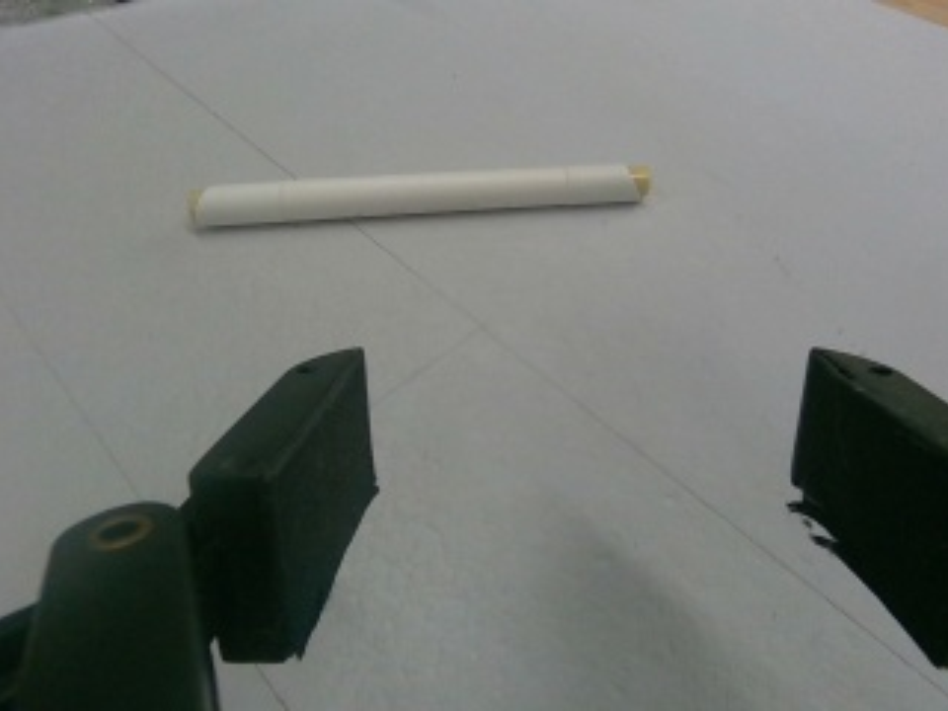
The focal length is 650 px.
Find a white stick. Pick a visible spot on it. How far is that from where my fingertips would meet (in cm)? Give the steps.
Where the fingertips would meet: at (577, 392), depth ~ 11.2 cm
White stick: at (419, 191), depth ~ 20.8 cm
Ahead = object depth - fingertip depth = 20.8 - 11.2 = 9.6 cm
Right of the fingertips ~ -4.3 cm
Down from the fingertips ~ -5.9 cm
Distance = sqrt(ahead**2 + right**2 + down**2) = sqrt(9.6**2 + (-4.3)**2 + (-5.9)**2) = 12.1 cm
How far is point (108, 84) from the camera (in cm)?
25.6
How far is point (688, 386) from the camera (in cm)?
17.4
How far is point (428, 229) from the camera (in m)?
0.209
